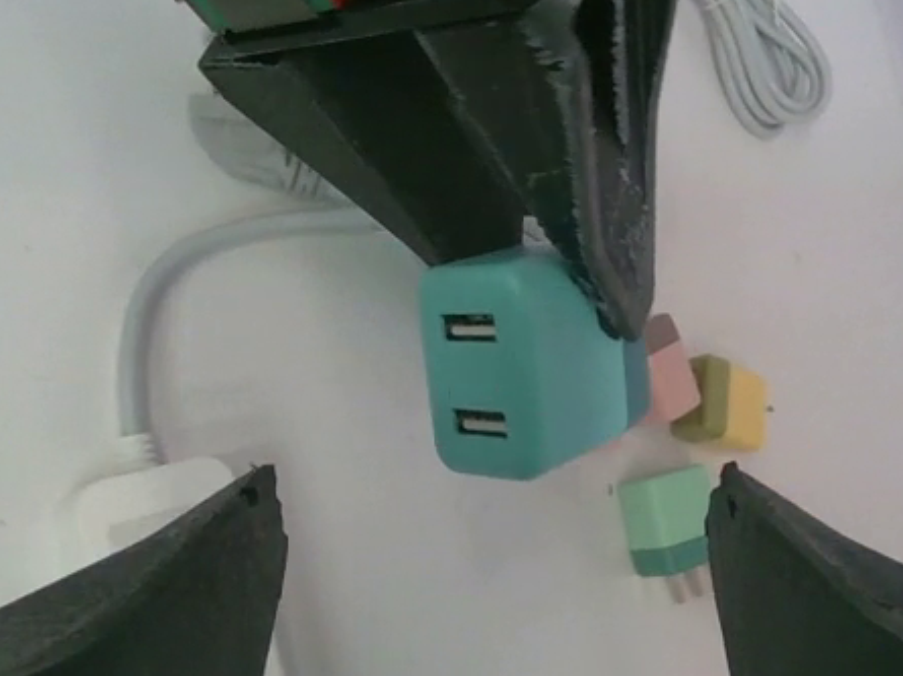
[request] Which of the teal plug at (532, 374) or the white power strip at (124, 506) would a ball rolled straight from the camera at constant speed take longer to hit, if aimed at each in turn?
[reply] the white power strip
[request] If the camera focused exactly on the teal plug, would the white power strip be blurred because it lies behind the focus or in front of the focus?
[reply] behind the focus
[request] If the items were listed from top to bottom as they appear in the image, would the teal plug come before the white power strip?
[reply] yes
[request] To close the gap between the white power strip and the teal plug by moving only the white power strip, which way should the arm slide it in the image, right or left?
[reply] right
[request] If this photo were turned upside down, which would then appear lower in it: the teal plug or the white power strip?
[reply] the teal plug
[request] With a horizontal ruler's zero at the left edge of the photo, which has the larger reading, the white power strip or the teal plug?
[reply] the teal plug
